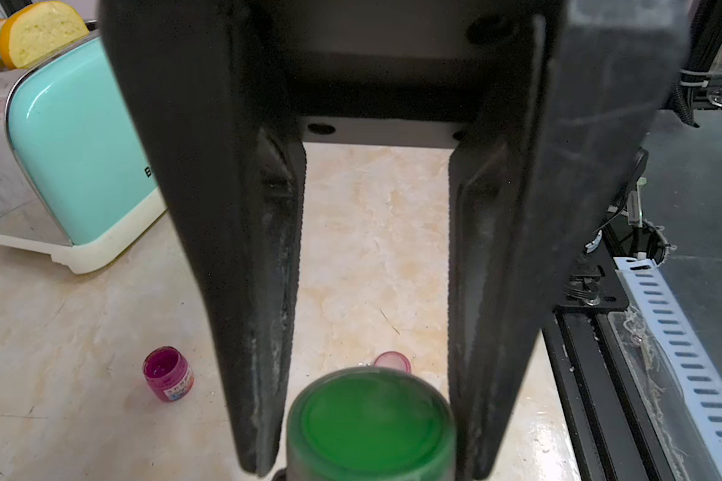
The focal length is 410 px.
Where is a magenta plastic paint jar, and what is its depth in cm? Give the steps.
Location: (168, 373)
Endpoints: (152, 352), (184, 395)
Span in pixels = √((184 − 152)² + (395 − 352)²) = 54 px
Actual span ≈ 4.4 cm
Distance = focal length × actual span ÷ span in pixels = 410 × 4.4 ÷ 54 = 33.4 cm
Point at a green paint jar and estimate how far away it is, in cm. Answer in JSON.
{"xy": [372, 432], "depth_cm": 7.6}
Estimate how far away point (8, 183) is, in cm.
40.9
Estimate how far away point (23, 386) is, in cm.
37.2
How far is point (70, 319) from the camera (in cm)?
42.5
